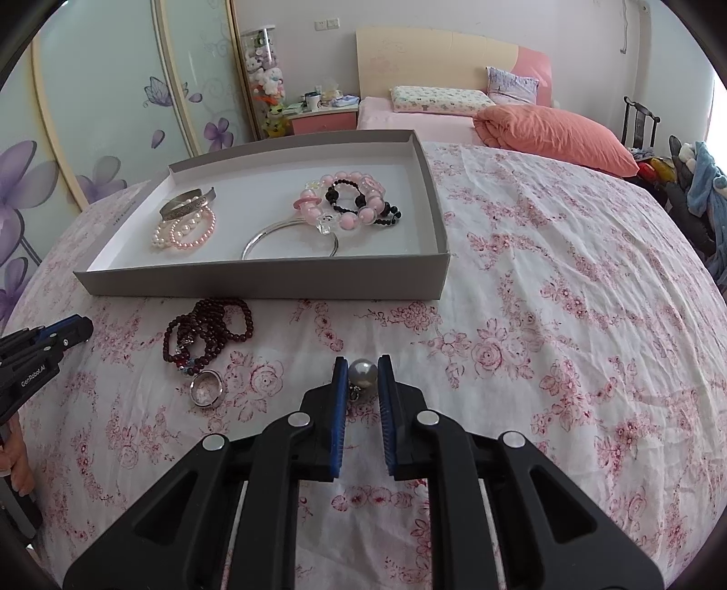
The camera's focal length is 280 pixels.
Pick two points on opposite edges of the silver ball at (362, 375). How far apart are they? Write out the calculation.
True span ≈ 1.4 cm
Endpoints: (360, 388), (365, 359)
Apparent span = sqrt((365 - 360)^2 + (388 - 359)^2) = 29 px
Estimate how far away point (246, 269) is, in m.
0.140
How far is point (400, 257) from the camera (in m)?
0.130
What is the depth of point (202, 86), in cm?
112.9
